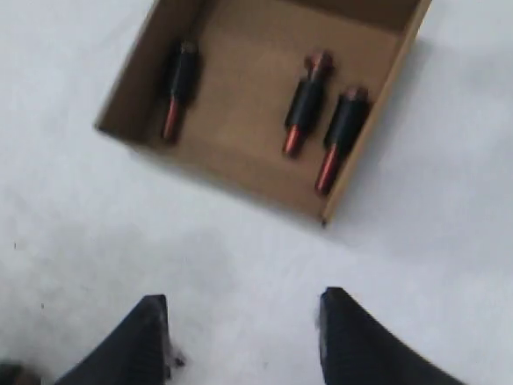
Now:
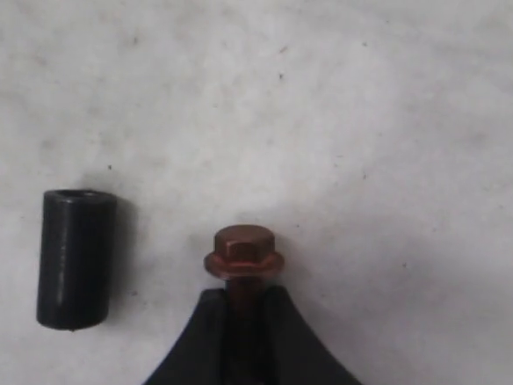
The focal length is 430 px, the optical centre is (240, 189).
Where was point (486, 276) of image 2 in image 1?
out of view
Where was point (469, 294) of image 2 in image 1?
out of view
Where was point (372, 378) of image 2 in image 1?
out of view
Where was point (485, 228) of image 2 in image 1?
out of view
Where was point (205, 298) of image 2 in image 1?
on the gripper
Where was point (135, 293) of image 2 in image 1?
out of view
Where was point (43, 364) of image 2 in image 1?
out of view
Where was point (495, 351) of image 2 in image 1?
out of view
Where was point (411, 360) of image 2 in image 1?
out of view
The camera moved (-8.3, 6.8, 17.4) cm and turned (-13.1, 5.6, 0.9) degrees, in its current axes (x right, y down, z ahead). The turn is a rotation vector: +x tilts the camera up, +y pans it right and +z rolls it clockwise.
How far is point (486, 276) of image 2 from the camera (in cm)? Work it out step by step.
Same point in image 1: out of view, so can't triangulate
Depth ≈ 11.3 cm
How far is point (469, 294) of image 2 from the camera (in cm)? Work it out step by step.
Same point in image 1: out of view, so can't triangulate
Depth ≈ 11.4 cm
